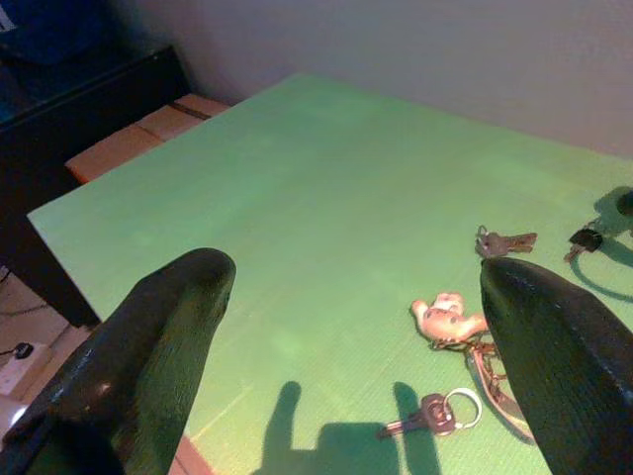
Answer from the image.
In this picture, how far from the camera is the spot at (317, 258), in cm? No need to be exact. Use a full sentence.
Measured from the camera, the spot at (317, 258) is 36 cm away.
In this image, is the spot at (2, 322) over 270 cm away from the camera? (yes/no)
No.
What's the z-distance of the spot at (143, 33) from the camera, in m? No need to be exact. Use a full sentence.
The z-distance from the camera to the spot at (143, 33) is 0.91 m.
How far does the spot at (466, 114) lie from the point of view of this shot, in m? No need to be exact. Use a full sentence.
The spot at (466, 114) sits 0.48 m from the camera.
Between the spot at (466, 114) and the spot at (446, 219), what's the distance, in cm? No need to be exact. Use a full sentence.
A straight line from the spot at (466, 114) to the spot at (446, 219) would be 19 cm long.
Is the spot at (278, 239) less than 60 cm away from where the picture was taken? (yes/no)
Yes.
